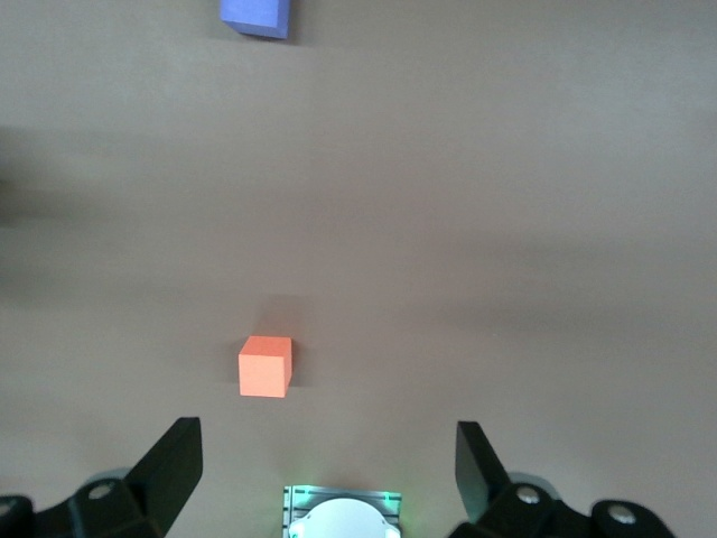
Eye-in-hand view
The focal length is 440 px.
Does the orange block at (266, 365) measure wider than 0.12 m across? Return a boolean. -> False
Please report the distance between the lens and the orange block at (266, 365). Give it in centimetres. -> The distance between the lens and the orange block at (266, 365) is 58.1 cm.
